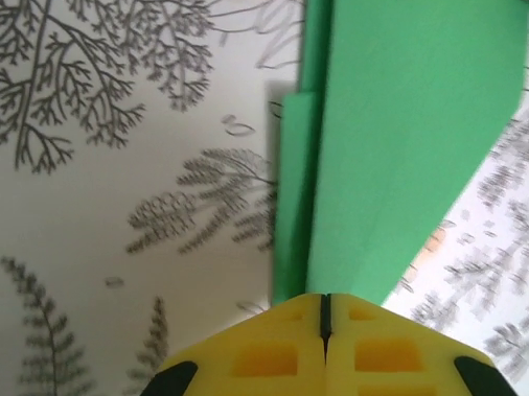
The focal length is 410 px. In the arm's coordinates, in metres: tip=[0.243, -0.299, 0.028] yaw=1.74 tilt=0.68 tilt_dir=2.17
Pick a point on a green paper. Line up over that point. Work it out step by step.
Green paper: pixel (431, 33)
Spot straight below the gripper: (293, 291)
Error right in the image ≈ 0.046 m
Error up in the image ≈ 0.066 m
Image right, in the arm's axes = (cos(yaw), sin(yaw)) = (cos(1.74), sin(1.74)) = (-0.168, 0.986)
Image up, in the arm's axes = (-sin(yaw), cos(yaw)) = (-0.986, -0.168)
Move = error right × image right + error up × image up = 0.046 × (-0.168, 0.986) + 0.066 × (-0.986, -0.168) = (-0.073, 0.034) m
Goal = tip + move = (0.243, -0.299) + (-0.073, 0.034) = (0.170, -0.265) m
Distance to move = √((-0.073)² + 0.034²) = 0.081 m
Lined up before the move (within 0.02 m)? 0.081 ≥ 0.02, so no
